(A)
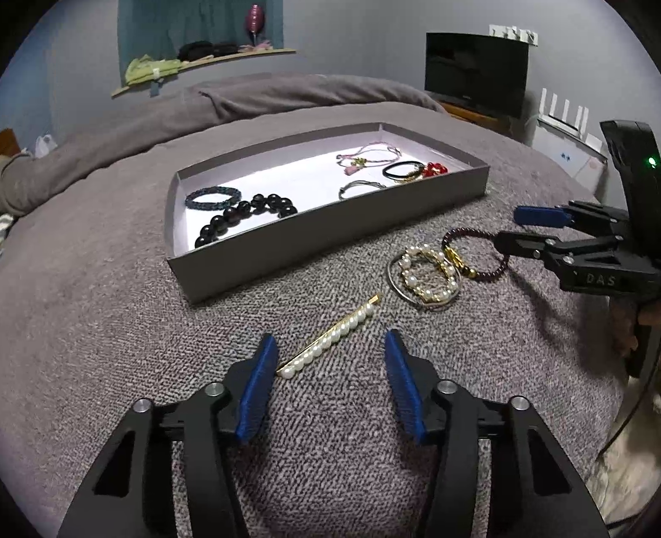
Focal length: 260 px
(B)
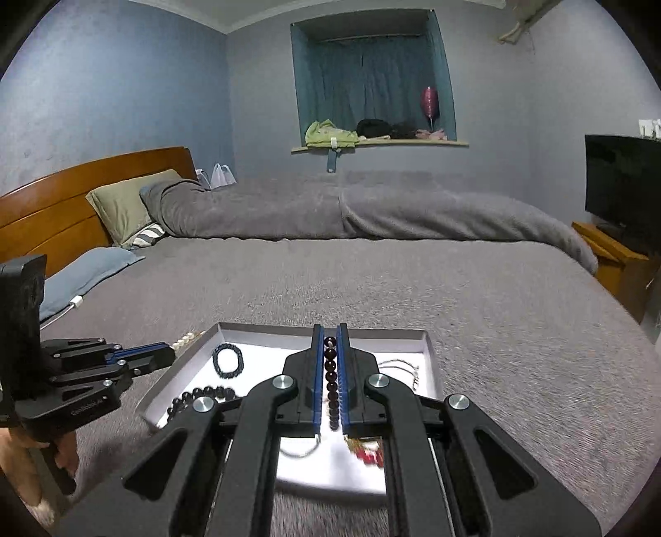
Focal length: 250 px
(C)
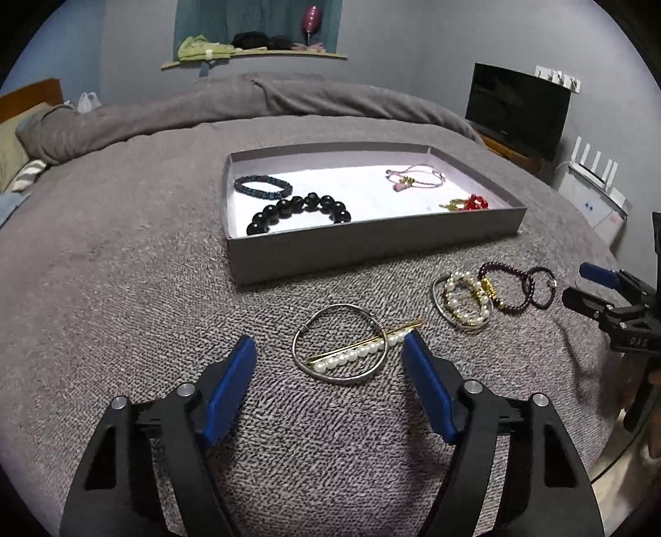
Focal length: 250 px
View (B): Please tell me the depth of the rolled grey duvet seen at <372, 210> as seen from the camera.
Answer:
722 millimetres
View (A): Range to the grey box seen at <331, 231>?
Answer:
163 millimetres
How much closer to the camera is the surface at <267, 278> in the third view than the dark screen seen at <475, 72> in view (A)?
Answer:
798 millimetres
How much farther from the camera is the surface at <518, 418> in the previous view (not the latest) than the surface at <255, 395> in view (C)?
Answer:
58 millimetres
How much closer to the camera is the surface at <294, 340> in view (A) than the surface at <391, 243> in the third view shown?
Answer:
44 millimetres
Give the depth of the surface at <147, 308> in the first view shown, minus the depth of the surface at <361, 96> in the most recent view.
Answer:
-512 millimetres
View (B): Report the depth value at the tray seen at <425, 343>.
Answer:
271 millimetres
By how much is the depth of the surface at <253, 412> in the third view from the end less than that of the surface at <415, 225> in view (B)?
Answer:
600 millimetres
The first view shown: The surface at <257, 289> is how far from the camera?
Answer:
149 millimetres
